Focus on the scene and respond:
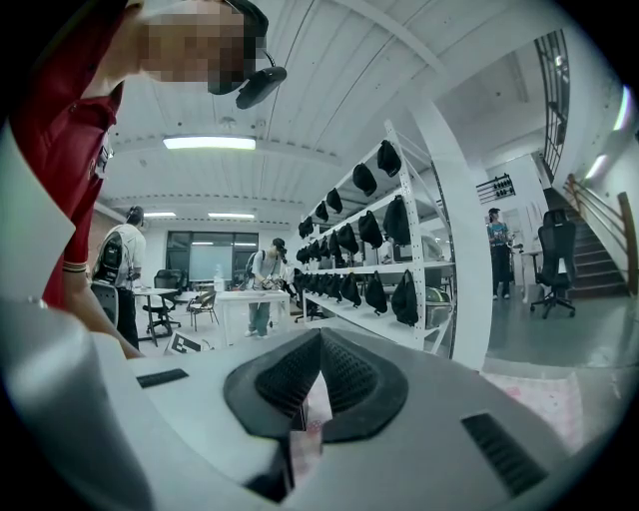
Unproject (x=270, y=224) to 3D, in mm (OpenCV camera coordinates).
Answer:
(-1690, -992, 4799)

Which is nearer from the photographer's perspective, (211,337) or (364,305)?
(364,305)

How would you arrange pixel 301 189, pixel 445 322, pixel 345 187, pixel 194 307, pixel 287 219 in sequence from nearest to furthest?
pixel 445 322 → pixel 345 187 → pixel 194 307 → pixel 301 189 → pixel 287 219

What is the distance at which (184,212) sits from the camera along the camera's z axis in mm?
3529

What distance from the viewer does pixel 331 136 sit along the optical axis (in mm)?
1840

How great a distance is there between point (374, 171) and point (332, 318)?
2.263 metres

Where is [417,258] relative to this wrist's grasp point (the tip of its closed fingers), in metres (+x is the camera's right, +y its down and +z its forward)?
(0.495, -0.028, 0.580)

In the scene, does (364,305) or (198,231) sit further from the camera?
(198,231)

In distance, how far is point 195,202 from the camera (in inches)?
116.93

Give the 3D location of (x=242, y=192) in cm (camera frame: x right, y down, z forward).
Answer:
(-184.9, -145.0, 315.4)

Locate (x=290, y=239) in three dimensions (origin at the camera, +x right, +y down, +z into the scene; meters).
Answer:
(-1.050, -0.505, 5.013)

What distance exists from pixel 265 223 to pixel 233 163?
2658 mm

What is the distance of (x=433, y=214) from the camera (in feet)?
3.542

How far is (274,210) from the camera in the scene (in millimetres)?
4013

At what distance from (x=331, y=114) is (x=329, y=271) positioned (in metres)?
1.929

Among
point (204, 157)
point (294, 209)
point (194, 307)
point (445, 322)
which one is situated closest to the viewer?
point (445, 322)

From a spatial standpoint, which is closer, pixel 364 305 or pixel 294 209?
pixel 364 305

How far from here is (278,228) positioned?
488.3cm

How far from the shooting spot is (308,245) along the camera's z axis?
2.191m

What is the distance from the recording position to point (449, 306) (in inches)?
31.35

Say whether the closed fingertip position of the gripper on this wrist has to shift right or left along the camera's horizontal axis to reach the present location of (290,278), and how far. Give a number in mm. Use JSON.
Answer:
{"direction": "left", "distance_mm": 609}

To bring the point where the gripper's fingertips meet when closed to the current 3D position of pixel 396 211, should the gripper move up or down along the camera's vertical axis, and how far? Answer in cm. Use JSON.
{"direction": "up", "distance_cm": 28.3}

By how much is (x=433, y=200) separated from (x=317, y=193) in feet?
9.717

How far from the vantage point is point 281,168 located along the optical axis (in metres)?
2.514

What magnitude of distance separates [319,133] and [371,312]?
2.317m

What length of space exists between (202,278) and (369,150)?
5.702 metres

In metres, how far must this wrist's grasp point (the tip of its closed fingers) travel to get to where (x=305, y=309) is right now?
2.589
